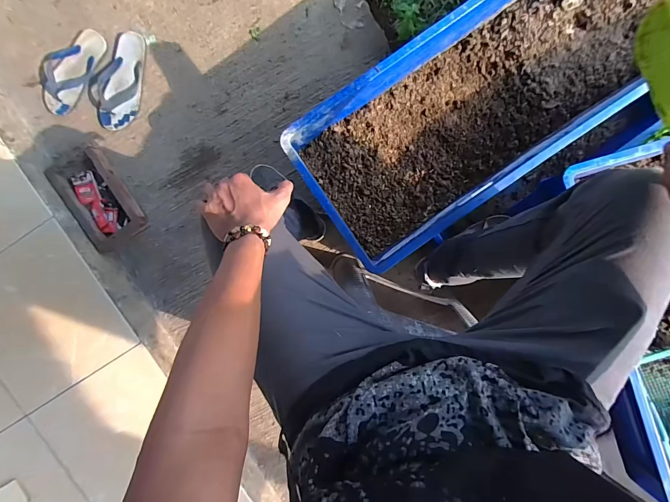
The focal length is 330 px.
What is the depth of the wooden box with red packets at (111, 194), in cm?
94.0
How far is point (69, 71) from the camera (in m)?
0.902
